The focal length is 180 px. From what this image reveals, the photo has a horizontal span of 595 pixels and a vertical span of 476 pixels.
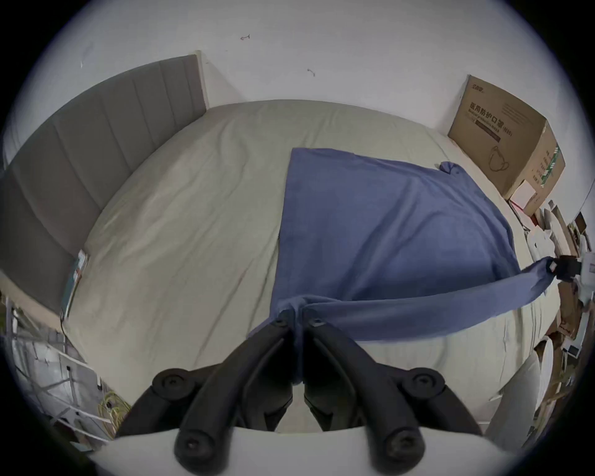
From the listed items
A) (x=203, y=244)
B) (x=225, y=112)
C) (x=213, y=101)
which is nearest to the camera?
(x=203, y=244)

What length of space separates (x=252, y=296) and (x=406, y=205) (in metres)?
0.308

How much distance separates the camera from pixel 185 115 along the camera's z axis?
572 mm

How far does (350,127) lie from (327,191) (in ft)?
1.263

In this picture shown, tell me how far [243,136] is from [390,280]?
1.654ft

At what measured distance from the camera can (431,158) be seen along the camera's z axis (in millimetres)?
440

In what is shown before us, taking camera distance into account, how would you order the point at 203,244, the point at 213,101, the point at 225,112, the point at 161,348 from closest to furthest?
the point at 161,348, the point at 203,244, the point at 225,112, the point at 213,101

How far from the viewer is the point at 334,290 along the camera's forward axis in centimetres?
20.2

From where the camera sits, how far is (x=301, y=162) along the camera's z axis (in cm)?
35.2

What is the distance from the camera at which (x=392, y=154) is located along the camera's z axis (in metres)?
0.409

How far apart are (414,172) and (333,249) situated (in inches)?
13.14

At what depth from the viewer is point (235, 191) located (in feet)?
0.977

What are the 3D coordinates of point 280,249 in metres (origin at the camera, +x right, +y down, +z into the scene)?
(-0.022, 0.014, 0.233)

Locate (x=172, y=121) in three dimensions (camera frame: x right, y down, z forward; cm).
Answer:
(-52.4, -49.2, 50.2)

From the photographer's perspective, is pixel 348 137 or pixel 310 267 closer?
pixel 310 267

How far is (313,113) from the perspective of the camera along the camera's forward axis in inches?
22.76

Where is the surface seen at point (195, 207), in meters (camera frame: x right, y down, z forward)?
(-0.181, -0.056, 0.277)

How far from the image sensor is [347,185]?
1.027ft

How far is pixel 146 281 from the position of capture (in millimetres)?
195

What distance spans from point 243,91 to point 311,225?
96.0 centimetres

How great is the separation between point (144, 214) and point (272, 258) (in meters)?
0.295

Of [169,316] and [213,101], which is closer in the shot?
[169,316]

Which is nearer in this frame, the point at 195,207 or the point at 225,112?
the point at 195,207
